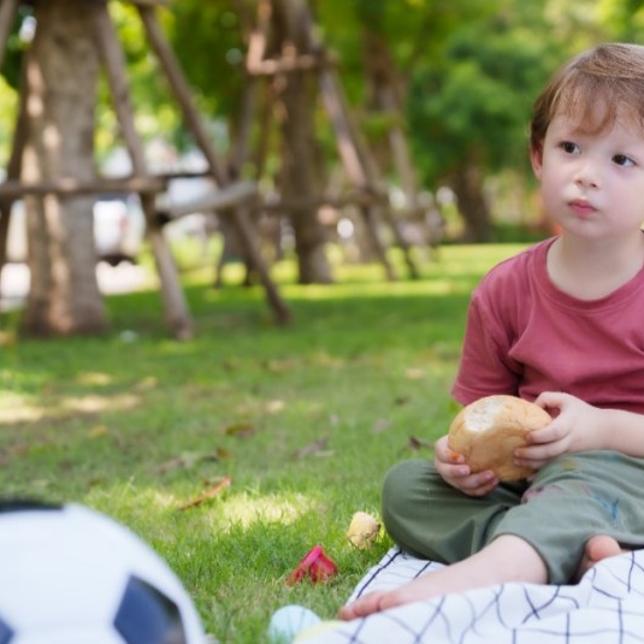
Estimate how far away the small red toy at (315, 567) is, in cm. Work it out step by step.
Opposite edges: (288, 585), (324, 550)
True span: about 12.1 cm
Span in the image = sqrt((324 - 288)^2 + (585 - 550)^2) = 50 px
Focal length: about 1300 px
Depth = focal length * true span / span in the image = 1300 * 12.1 / 50 = 314.6 cm
